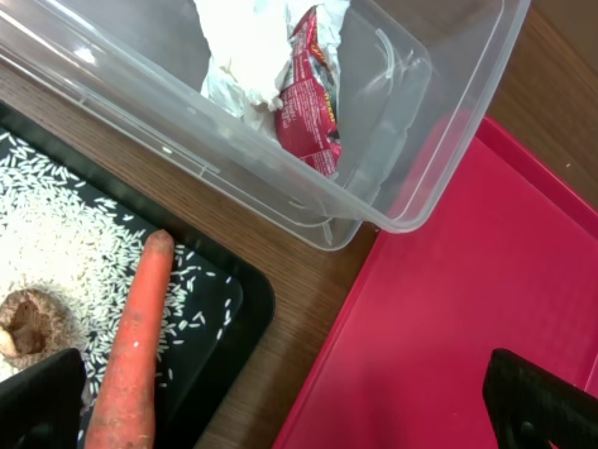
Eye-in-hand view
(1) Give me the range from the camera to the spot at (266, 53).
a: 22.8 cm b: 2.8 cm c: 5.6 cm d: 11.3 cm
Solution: a
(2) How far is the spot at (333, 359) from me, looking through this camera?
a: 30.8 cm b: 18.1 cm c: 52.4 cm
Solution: a
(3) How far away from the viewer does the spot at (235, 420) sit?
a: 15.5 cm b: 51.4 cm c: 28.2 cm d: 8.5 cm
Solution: c
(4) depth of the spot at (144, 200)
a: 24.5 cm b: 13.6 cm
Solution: a
